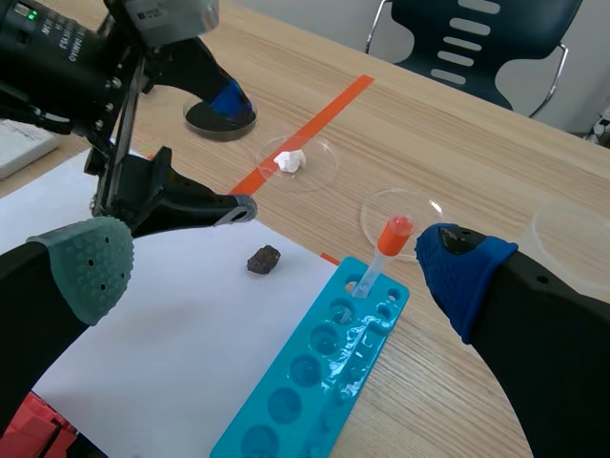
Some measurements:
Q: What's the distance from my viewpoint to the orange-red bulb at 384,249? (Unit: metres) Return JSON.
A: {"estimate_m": 0.191}
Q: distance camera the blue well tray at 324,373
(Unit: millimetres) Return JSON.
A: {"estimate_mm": 219}
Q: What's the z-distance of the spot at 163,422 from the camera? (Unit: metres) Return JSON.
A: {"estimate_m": 0.251}
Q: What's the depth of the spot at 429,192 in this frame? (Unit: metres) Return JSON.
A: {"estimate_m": 0.422}
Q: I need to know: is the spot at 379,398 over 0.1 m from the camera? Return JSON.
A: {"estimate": true}
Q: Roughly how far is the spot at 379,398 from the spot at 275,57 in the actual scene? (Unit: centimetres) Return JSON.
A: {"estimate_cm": 49.9}
